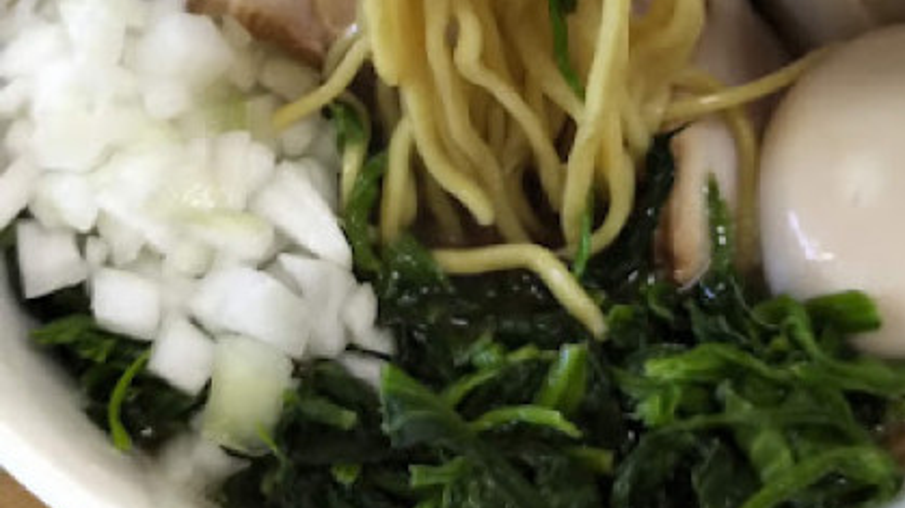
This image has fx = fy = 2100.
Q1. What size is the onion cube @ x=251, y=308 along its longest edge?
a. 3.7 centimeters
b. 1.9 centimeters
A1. b

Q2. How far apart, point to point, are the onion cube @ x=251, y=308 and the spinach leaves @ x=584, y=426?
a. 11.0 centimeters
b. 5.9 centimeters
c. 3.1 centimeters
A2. b

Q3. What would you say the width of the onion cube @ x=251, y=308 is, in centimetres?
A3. 1.0 centimeters

